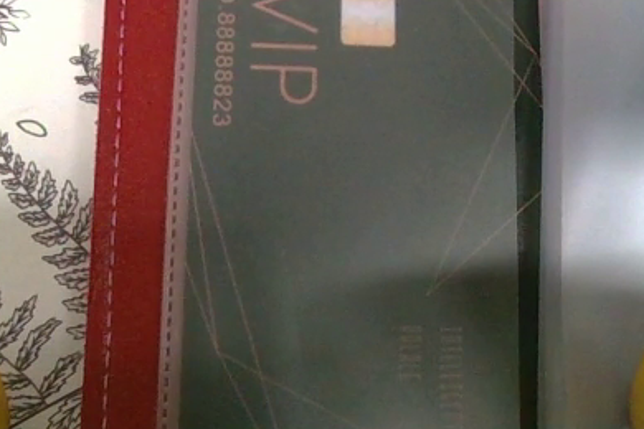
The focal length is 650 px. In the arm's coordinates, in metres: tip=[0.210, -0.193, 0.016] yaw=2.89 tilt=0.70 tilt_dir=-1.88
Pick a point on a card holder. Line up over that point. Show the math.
Card holder: pixel (134, 246)
Spot straight below the gripper: (323, 383)
Offset right in the picture ≈ -0.028 m
Offset up in the picture ≈ 0.020 m
Picture right, in the arm's axes = (cos(yaw), sin(yaw)) = (cos(2.89), sin(2.89)) = (-0.969, 0.249)
Picture up, in the arm's axes = (-sin(yaw), cos(yaw)) = (-0.249, -0.969)
Move = offset right × picture right + offset up × picture up = -0.028 × (-0.969, 0.249) + 0.020 × (-0.249, -0.969) = (0.022, -0.026) m
Target = tip + move = (0.210, -0.193) + (0.022, -0.026) = (0.232, -0.219) m
Distance to move = √(0.022² + (-0.026)²) = 0.034 m
Already lined up (within 0.02 m)? 0.034 ≥ 0.02, so no
